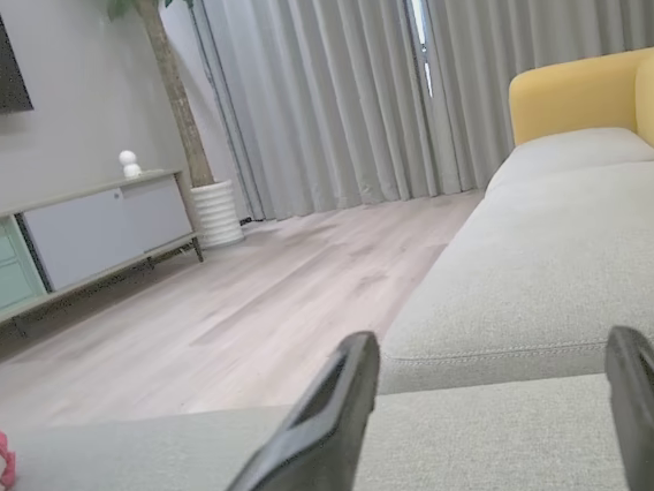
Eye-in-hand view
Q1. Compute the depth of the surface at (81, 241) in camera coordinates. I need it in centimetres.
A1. 262 centimetres.

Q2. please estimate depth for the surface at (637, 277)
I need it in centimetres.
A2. 61 centimetres.

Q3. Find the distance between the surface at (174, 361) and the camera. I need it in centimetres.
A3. 186 centimetres.

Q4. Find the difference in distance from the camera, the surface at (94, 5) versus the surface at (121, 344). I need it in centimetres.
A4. 126 centimetres.

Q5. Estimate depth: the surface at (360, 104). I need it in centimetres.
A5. 386 centimetres.

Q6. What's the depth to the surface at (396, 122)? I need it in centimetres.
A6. 379 centimetres.

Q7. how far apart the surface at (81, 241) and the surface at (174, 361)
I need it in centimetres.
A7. 98 centimetres.

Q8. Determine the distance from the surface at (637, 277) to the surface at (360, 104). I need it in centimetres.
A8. 338 centimetres.

